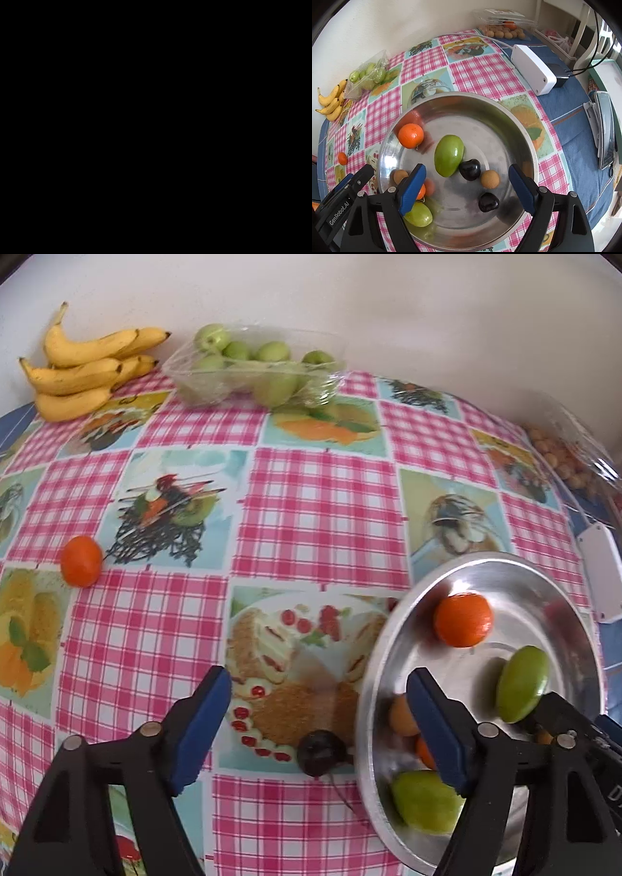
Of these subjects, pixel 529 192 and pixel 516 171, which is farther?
pixel 516 171

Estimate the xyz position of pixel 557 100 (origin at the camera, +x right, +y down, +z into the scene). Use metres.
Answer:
(0.183, -0.065, 0.182)

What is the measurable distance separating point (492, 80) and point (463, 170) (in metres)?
0.171

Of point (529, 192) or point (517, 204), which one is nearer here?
point (529, 192)

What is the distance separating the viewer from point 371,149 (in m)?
0.197

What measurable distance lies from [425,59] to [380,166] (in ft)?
0.908

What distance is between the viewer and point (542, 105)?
18.2cm

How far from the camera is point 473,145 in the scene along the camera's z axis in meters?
0.176

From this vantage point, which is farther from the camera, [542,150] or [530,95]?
[530,95]

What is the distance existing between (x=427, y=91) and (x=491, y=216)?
0.811ft

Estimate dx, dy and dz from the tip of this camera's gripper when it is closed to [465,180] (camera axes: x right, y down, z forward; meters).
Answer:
(-0.002, 0.031, 0.033)

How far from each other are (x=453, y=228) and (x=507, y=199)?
3.64 inches

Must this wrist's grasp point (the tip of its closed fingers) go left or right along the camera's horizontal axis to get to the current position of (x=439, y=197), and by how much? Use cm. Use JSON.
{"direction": "left", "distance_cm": 4.2}

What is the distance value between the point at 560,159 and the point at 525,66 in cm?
18.3

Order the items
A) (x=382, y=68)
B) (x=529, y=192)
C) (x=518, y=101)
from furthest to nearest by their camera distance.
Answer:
(x=382, y=68), (x=518, y=101), (x=529, y=192)

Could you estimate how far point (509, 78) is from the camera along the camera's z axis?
0.207 meters

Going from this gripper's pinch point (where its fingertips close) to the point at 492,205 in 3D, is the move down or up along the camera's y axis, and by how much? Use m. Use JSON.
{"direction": "down", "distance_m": 0.053}

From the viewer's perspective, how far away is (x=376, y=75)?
0.743 feet

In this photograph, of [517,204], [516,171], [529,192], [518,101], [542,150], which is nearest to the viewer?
[529,192]

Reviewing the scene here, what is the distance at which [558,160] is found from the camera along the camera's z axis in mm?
148

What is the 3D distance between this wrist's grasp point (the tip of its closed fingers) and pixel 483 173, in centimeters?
3.2

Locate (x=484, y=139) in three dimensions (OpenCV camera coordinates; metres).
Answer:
(0.027, 0.009, 0.175)

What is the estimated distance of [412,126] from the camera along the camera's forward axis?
0.163 meters

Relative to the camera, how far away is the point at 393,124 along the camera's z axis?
0.168m

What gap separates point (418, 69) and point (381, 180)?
0.256 metres

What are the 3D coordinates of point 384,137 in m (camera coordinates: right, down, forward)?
(-0.135, 0.007, 0.163)

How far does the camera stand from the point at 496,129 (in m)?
0.171
